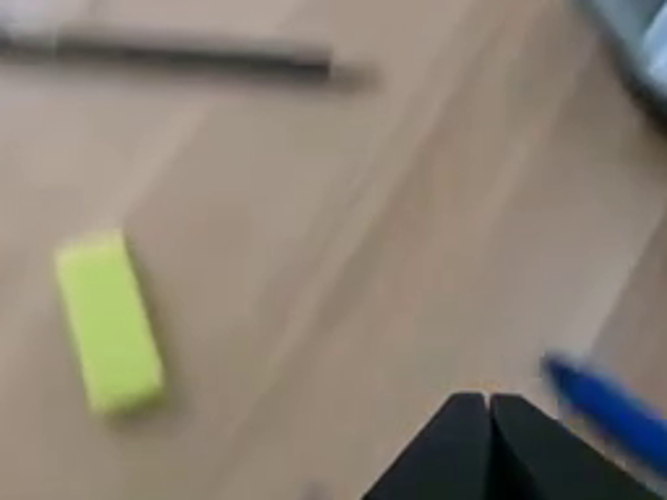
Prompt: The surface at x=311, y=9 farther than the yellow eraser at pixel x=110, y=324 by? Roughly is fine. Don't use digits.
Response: Four centimetres.

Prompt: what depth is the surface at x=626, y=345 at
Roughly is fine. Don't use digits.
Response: Twenty-three centimetres.

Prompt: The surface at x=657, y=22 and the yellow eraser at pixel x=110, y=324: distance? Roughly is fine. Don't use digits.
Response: Eighteen centimetres.

